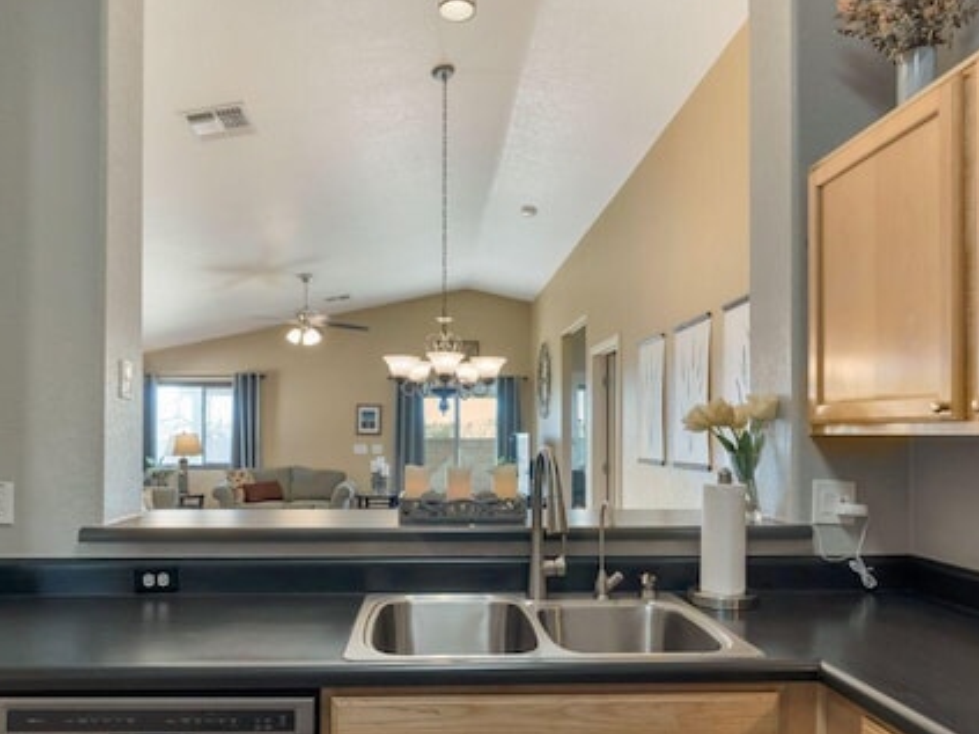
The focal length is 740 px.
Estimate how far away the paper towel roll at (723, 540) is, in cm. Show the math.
Opposite edges: (723, 483), (722, 600)
Physical span ~ 28.5 cm
Apparent span = sqrt((723 - 722)**2 + (600 - 483)**2) = 117 px
Distance from the camera = focal length * physical span / apparent span = 740 * 28.5 / 117 = 180.3 cm
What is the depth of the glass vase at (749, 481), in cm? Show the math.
Opposite edges: (749, 454), (753, 523)
Physical span ~ 19.3 cm
Apparent span = sqrt((753 - 749)**2 + (523 - 454)**2) = 69 px
Distance from the camera = focal length * physical span / apparent span = 740 * 19.3 / 69 = 207.0 cm
